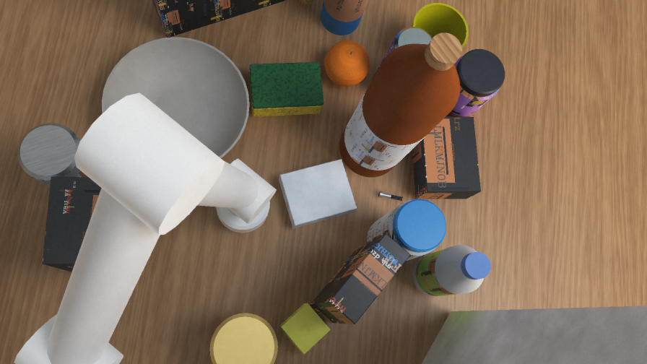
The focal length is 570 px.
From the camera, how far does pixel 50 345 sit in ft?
1.34

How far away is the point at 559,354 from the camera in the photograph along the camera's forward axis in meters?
0.46

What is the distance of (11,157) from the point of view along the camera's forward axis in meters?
0.74

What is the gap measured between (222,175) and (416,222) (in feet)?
0.98

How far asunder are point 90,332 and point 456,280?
1.360 ft

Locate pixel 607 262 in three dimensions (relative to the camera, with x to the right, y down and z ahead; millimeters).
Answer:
(412, 117, 822)

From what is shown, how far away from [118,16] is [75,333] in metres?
0.55

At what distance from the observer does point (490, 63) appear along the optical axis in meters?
0.74

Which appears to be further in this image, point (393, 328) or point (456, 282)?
point (393, 328)

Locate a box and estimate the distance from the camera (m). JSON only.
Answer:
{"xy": [360, 281], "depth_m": 0.592}

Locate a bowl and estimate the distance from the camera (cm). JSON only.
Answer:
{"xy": [185, 88], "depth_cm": 78.7}

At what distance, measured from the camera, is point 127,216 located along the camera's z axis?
307 millimetres

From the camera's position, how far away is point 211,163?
0.29 metres

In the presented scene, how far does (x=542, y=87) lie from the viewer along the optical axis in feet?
2.87

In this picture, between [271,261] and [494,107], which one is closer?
[271,261]

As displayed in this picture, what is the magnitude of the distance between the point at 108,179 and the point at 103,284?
0.09m

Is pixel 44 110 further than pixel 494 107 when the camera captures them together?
No

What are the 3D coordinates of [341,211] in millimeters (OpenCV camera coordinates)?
(24, 39, 753)

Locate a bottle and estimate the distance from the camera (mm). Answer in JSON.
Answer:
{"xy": [402, 105], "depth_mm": 565}

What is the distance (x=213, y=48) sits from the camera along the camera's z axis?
758mm
